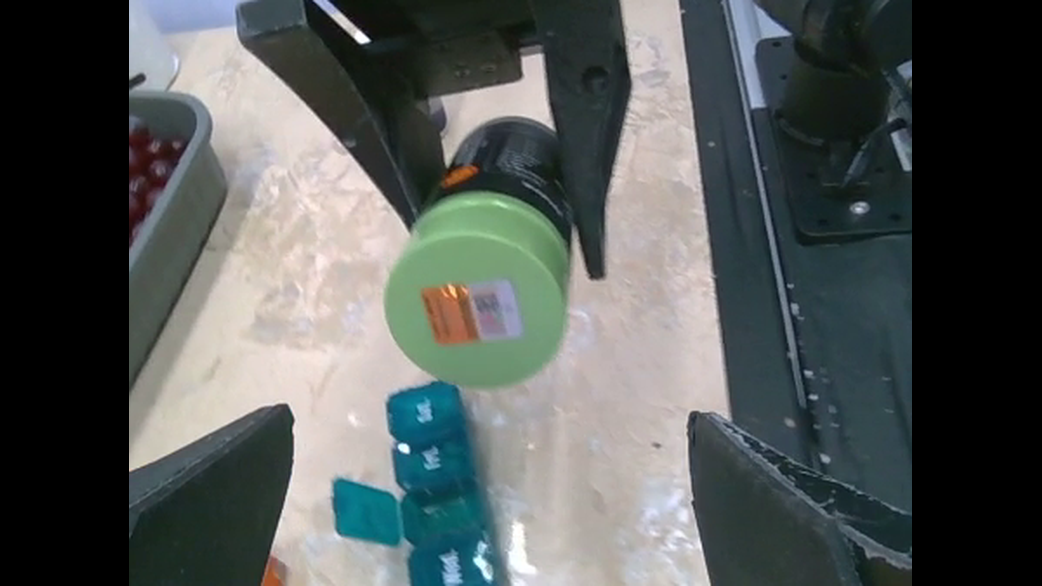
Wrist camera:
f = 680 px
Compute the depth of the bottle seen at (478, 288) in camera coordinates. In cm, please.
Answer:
17.6
